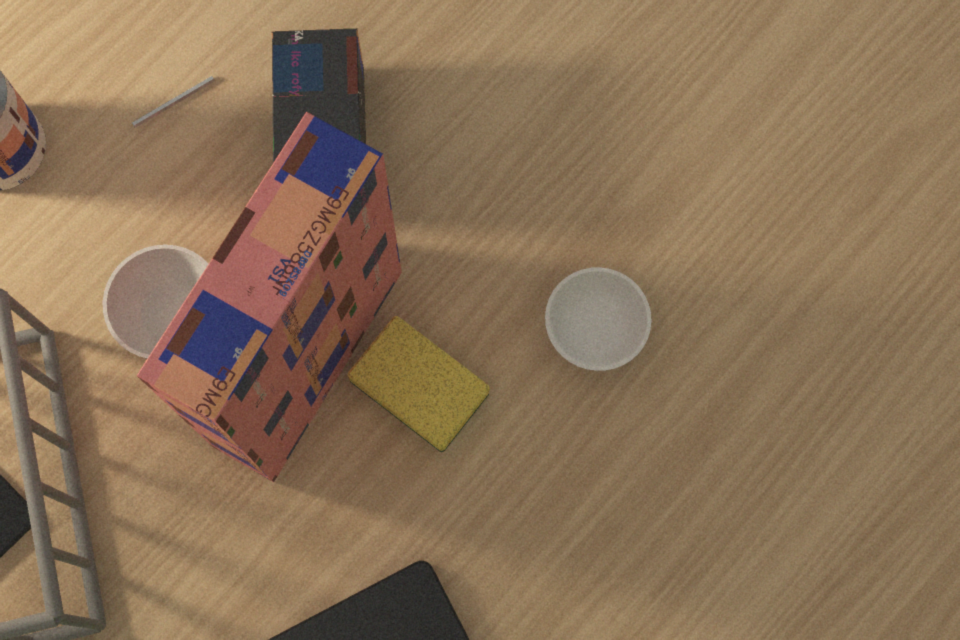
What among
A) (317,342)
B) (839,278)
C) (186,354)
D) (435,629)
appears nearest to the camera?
(186,354)

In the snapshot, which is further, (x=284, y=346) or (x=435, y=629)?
(x=435, y=629)

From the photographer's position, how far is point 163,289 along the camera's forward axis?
1.136 meters

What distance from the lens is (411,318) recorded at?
3.727 ft

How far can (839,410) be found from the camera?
44.16 inches

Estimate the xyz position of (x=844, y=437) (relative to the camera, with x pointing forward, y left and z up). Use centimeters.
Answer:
(111.7, -27.7, -8.9)

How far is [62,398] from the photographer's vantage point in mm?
1107

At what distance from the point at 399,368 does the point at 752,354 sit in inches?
10.71

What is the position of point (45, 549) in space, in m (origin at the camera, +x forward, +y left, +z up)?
(0.964, 0.285, -0.151)

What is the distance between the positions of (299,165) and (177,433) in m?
0.314

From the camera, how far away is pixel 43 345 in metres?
1.116

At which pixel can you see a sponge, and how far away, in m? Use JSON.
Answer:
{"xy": [418, 383], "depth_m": 1.098}

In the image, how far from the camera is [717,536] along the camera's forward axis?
1.098 m

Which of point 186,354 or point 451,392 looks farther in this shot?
point 451,392

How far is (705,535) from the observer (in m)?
1.098

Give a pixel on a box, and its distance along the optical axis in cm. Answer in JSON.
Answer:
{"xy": [282, 300], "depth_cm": 86.4}

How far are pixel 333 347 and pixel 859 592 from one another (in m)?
0.429

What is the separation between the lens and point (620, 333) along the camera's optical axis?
1130mm

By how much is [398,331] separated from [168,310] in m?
0.181
